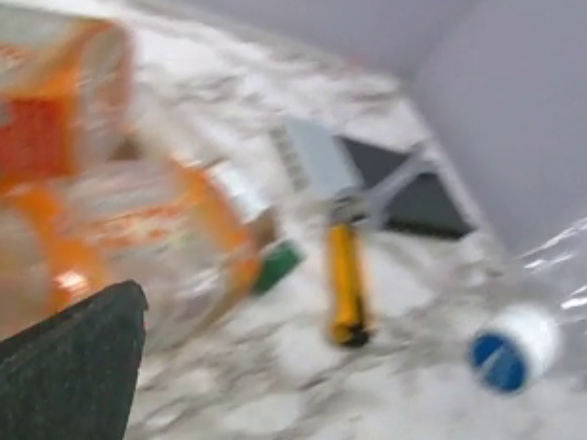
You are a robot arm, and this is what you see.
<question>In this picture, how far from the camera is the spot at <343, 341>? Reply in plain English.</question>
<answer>0.568 m or so.</answer>
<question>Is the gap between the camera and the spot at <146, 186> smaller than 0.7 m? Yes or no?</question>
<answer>yes</answer>
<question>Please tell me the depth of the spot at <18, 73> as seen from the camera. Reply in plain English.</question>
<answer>0.385 m, roughly.</answer>
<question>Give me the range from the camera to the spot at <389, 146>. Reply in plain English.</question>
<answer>I'd say 0.853 m.</answer>
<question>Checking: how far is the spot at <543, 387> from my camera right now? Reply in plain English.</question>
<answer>0.719 m.</answer>
